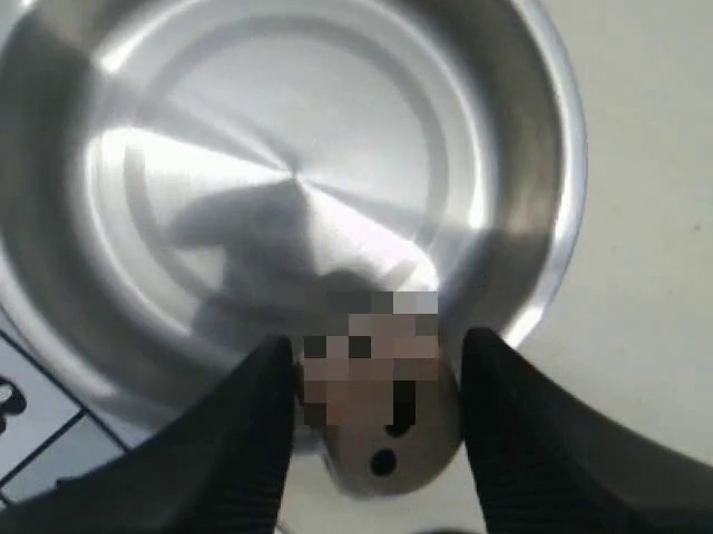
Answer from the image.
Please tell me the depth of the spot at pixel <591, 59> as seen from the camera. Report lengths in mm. Looks like 216 millimeters.
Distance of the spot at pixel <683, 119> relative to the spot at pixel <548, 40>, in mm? ~94 millimeters
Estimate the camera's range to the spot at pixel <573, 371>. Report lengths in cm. About 22.1 centimeters.
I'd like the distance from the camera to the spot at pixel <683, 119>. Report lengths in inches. 8.8 inches from the camera.
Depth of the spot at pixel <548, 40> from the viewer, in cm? 16.5 centimeters from the camera.
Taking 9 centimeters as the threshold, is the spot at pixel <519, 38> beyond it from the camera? Yes
